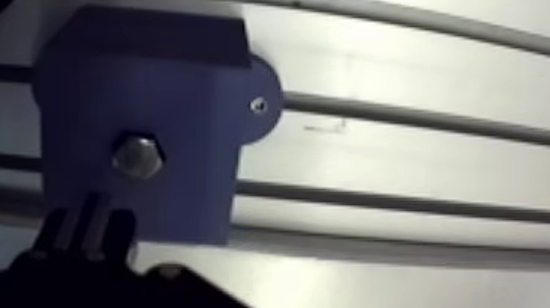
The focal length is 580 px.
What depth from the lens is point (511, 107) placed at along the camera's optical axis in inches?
11.27

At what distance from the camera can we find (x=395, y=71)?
27.3 centimetres

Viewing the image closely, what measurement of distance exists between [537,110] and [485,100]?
3.4 cm

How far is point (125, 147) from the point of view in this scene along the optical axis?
0.199 meters

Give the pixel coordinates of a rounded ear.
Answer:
(259, 106)

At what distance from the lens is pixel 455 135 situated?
29.1cm

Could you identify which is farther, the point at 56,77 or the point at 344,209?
the point at 344,209

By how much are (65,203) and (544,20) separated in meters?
0.241

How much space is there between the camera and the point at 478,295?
1.086 ft

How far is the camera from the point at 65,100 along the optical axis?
0.629ft

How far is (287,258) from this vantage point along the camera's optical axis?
1.005 ft

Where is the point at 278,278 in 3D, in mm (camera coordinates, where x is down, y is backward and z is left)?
(68, -313, -2)

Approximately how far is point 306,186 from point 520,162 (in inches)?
4.80

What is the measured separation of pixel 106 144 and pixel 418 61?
15.3 cm

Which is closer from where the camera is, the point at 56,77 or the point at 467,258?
the point at 56,77

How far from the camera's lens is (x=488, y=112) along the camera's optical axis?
0.941 ft

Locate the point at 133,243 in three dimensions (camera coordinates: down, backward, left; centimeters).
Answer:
(2.5, -15.5, 3.9)

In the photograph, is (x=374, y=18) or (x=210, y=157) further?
(x=374, y=18)
